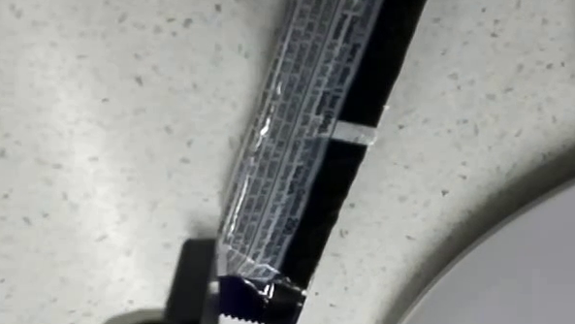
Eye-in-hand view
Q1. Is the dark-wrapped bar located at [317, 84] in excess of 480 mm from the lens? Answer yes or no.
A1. No

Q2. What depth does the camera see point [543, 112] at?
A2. 239 mm

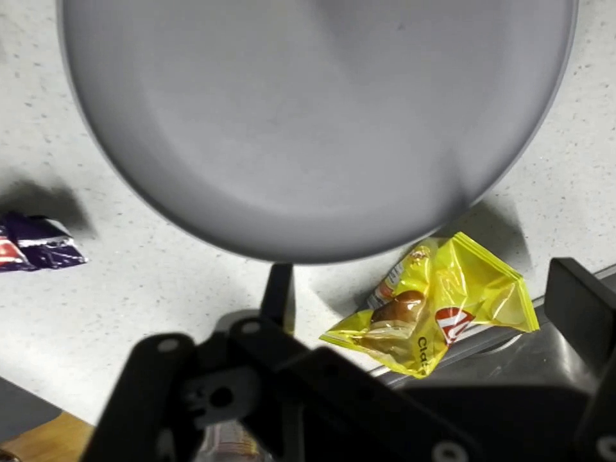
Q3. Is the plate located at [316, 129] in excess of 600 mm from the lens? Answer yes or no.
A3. No

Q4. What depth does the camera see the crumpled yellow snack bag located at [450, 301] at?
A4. 320 mm

